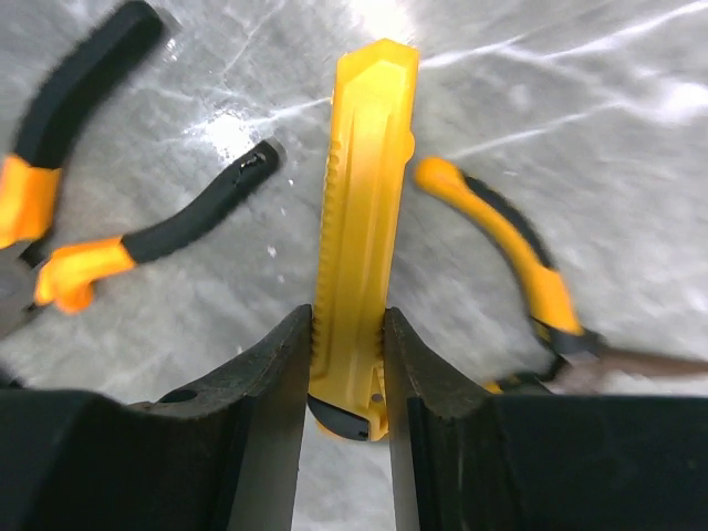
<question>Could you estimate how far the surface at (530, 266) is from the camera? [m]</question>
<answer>0.148 m from the camera.</answer>
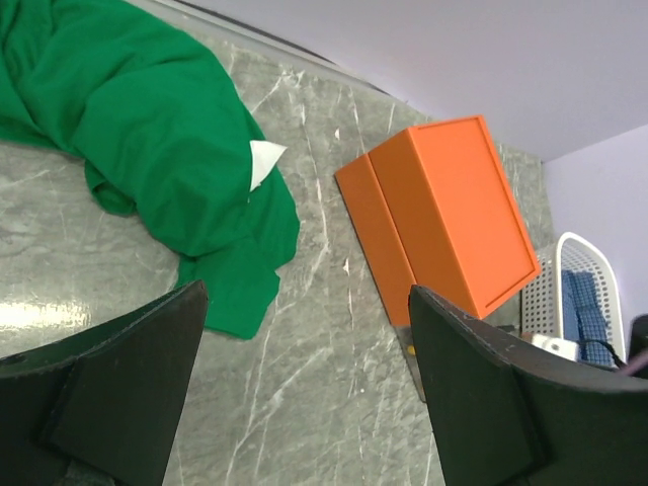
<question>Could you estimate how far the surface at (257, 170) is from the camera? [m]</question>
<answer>0.452 m from the camera.</answer>
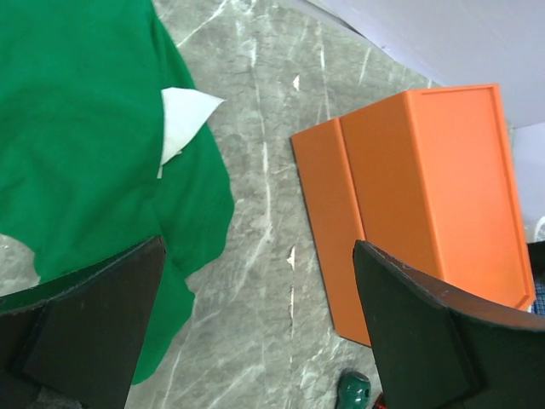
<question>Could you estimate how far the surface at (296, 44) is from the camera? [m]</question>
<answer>0.381 m from the camera.</answer>
